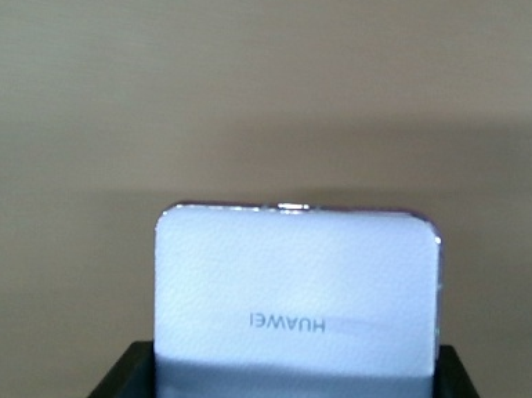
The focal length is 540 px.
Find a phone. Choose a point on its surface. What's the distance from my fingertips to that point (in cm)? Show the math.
Where the fingertips would meet: pixel (298, 364), depth ≈ 16.4 cm
Phone: pixel (297, 308), depth ≈ 13.5 cm
Ahead = object depth - fingertip depth = 13.5 - 16.4 = -2.9 cm
Right of the fingertips ≈ 0.2 cm
Down from the fingertips ≈ -2.4 cm
Straight-line distance = sqrt(ahead^2 + right^2 + down^2) = sqrt((-2.9)^2 + 0.2^2 + (-2.4)^2) = 3.8 cm
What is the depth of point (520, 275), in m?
0.224
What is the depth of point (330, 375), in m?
0.135
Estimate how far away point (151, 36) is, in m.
0.202
